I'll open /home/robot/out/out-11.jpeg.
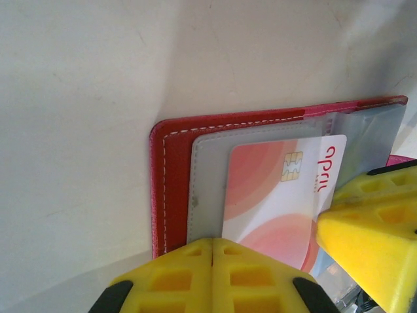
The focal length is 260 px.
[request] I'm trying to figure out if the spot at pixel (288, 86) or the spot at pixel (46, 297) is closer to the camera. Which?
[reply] the spot at pixel (46, 297)
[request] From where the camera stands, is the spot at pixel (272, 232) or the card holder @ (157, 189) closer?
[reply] the card holder @ (157, 189)
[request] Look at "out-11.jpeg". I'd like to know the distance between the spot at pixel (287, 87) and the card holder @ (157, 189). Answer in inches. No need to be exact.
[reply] roughly 2 inches
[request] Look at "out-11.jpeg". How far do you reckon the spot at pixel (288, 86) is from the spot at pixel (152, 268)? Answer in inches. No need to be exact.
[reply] roughly 3 inches
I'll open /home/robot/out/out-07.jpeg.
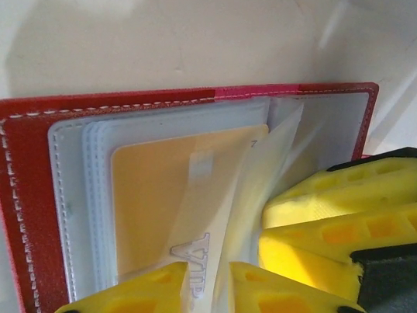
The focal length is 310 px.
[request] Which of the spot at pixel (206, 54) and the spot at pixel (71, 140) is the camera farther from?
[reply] the spot at pixel (206, 54)
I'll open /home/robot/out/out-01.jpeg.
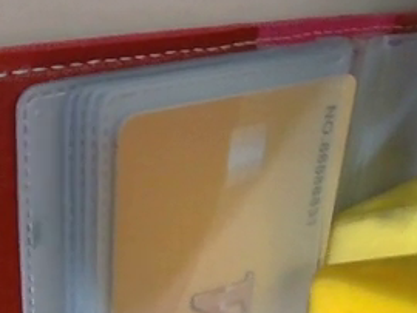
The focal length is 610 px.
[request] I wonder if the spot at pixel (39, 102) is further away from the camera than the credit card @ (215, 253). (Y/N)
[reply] N
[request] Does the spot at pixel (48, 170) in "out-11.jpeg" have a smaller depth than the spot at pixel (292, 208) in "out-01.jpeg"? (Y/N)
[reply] Y
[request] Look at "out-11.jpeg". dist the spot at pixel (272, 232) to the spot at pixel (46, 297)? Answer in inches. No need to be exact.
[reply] roughly 3 inches
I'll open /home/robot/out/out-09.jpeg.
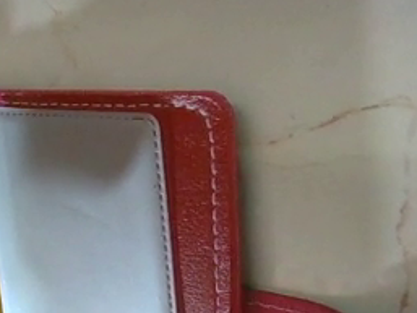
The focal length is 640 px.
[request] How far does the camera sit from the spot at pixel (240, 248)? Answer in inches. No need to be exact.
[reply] roughly 5 inches
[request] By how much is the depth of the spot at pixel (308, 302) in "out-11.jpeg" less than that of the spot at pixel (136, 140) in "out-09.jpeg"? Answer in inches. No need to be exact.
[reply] 3 inches
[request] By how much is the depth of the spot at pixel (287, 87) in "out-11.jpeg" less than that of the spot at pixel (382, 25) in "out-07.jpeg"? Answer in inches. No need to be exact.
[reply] 2 inches
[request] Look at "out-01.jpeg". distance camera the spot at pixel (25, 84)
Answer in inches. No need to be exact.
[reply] roughly 3 inches
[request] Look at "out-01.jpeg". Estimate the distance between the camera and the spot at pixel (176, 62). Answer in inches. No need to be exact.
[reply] roughly 4 inches
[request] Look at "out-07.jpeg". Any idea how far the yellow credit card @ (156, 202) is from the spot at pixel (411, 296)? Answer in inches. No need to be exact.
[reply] roughly 3 inches
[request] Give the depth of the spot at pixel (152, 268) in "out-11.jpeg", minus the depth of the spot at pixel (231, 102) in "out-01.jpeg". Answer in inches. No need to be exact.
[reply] -1 inch
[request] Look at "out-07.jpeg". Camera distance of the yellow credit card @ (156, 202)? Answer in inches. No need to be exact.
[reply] roughly 3 inches
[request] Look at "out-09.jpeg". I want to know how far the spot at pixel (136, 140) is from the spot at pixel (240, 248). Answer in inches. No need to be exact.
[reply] roughly 1 inch
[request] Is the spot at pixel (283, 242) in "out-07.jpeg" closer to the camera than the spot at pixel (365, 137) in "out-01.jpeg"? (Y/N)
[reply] Y
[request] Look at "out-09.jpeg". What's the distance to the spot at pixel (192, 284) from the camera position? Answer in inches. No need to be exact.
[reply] roughly 5 inches
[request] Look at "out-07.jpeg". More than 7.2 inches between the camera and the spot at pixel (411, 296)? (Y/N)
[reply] N
